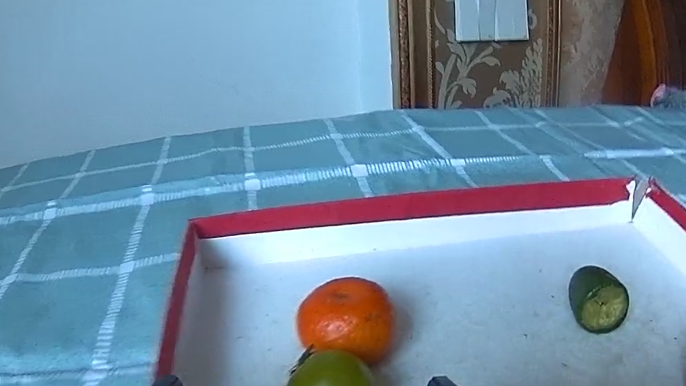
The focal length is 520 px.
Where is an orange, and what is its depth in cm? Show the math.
Pixel: (349, 315)
Endpoints: (301, 303), (393, 328)
Apparent span = √((393 - 301)² + (328 - 303)²) = 95 px
Physical span ≈ 4.2 cm
Depth = focal length × physical span / apparent span = 520 × 4.2 / 95 = 23.0 cm
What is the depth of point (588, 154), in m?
0.465
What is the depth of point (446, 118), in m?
0.567
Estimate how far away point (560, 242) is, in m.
0.316
